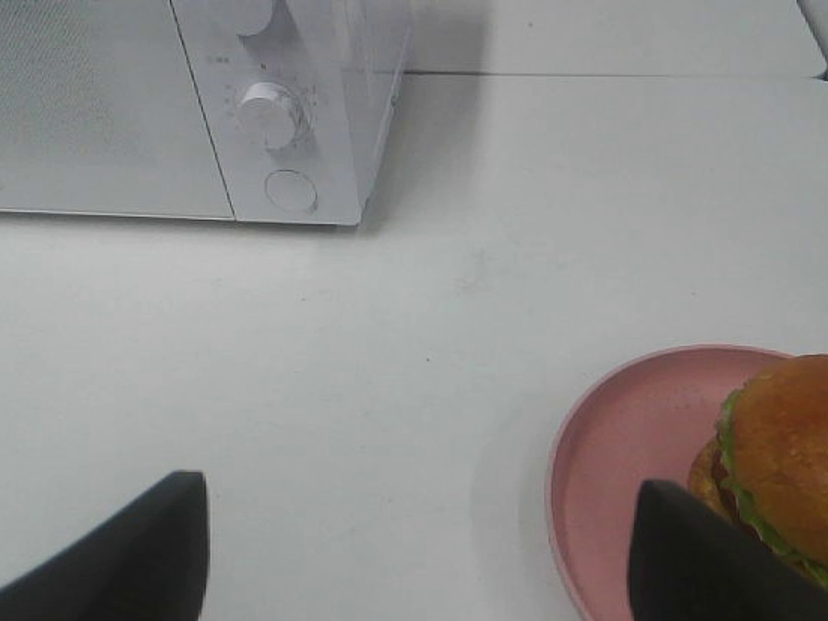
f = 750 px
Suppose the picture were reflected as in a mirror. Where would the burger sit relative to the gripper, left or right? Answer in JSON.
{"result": "left"}
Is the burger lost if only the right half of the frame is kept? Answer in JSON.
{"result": "no"}
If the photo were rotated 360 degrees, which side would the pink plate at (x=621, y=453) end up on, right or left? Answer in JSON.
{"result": "right"}
